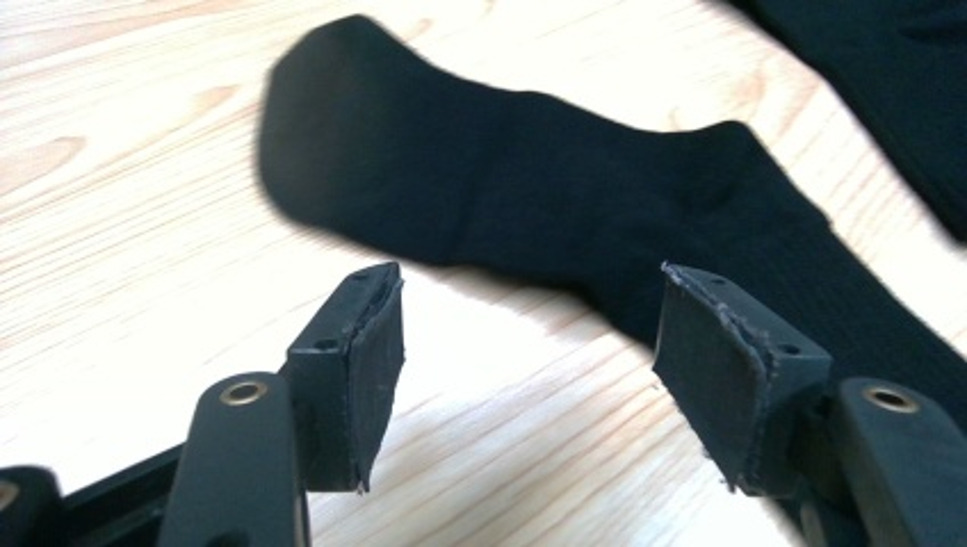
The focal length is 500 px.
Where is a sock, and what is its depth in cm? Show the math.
Location: (457, 172)
Edge pixels: (263, 113), (882, 287)
Size in the image = sqrt((882 - 263)**2 + (287 - 113)**2) = 643 px
Real size ~ 20.3 cm
Depth = focal length * real size / size in the image = 500 * 20.3 / 643 = 15.8 cm
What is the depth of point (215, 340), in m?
0.127
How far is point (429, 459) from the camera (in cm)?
11.5
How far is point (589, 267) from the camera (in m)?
0.140
